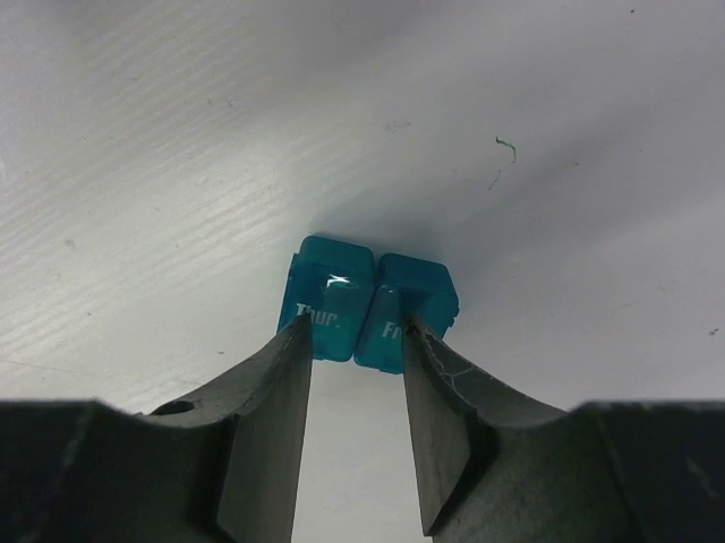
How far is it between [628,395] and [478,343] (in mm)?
79

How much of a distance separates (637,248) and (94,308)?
0.21 metres

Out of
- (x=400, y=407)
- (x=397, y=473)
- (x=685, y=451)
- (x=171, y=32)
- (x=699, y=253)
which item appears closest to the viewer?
(x=685, y=451)

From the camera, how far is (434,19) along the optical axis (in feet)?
0.42

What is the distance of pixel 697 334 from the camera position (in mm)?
185

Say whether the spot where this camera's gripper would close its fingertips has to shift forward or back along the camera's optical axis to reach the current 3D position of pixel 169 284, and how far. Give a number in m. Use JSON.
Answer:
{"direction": "forward", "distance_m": 0.019}

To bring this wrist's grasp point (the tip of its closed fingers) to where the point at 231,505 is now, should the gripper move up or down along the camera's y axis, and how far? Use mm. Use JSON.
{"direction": "down", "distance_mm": 16}

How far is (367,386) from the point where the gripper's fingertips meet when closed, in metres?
0.06

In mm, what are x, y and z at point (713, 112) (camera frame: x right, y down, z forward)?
(114, -52, 142)

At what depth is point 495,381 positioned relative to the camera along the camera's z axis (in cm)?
9.0

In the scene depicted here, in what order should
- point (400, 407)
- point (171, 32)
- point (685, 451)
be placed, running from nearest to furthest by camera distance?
point (685, 451)
point (171, 32)
point (400, 407)

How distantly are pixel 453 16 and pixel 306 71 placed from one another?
4.6cm

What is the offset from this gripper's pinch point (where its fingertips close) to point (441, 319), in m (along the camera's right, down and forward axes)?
(0.029, -0.001, 0.002)

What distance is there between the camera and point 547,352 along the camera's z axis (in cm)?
18.8

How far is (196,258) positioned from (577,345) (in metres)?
0.16

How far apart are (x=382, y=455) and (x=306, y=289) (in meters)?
0.11

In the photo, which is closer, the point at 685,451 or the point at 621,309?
the point at 685,451

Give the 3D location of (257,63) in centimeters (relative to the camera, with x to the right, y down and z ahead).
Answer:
(-3.2, -6.3, 13.3)

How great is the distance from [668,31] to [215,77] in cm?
13.7

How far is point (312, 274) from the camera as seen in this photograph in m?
0.14

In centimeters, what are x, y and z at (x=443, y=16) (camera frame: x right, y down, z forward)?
(2.4, -7.5, 12.8)

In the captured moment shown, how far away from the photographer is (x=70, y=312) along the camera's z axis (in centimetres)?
17.4

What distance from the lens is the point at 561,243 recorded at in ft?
0.54

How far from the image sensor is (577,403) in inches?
7.97

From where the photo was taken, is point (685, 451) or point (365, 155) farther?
point (365, 155)

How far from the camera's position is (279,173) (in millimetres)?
149

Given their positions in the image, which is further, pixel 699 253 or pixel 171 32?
pixel 699 253
